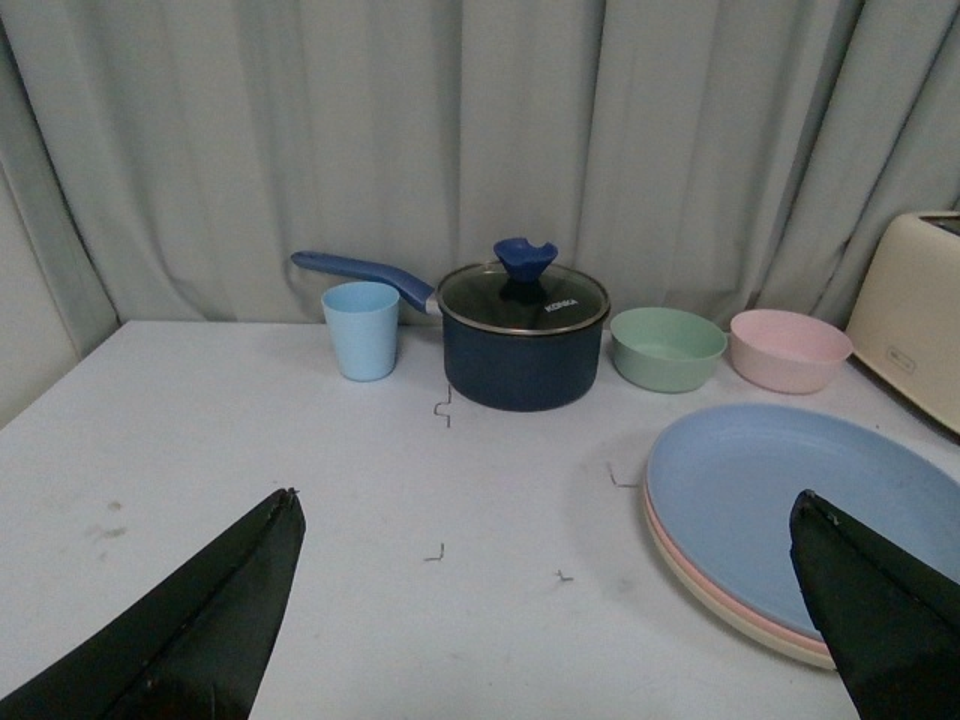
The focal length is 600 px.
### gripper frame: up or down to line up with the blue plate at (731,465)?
Down

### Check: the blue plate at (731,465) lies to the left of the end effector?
No

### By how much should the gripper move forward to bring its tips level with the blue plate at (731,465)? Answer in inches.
12.1 inches

